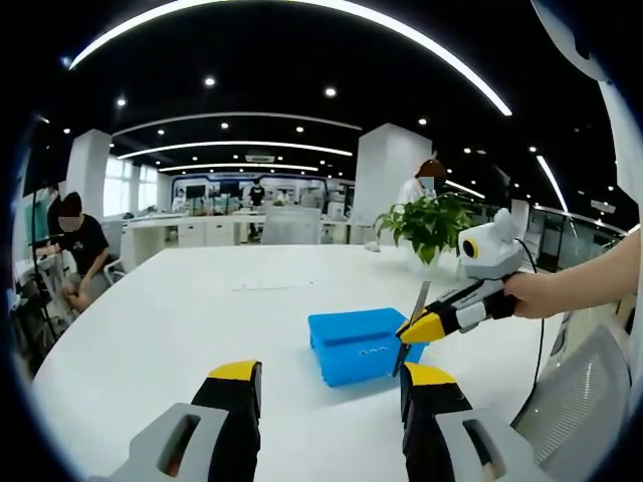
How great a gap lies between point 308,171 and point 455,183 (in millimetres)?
3569

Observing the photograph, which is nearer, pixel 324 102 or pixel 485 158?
pixel 324 102

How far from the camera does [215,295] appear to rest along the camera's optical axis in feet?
1.590

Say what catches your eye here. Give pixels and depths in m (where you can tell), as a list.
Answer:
- tweezers [422, 295]
- container [362, 346]: 0.347 m

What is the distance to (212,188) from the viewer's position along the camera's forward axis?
455.1cm

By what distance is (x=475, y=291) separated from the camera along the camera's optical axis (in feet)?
0.667

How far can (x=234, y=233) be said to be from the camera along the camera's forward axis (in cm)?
247.7

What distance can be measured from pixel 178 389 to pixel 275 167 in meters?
5.196

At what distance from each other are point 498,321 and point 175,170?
669.1 centimetres

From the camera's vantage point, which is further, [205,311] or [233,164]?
[233,164]

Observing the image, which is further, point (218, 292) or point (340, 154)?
point (340, 154)

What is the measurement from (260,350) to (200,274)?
1.458ft

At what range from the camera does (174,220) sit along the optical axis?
224.6 centimetres

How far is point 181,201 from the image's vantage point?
4294mm

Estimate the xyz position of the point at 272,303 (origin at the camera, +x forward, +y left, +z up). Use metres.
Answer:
(0.487, 0.142, -0.103)

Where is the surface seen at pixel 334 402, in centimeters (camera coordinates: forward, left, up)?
(23.0, -0.3, -18.2)

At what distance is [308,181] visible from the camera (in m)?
4.785

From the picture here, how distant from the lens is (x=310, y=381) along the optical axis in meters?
0.266
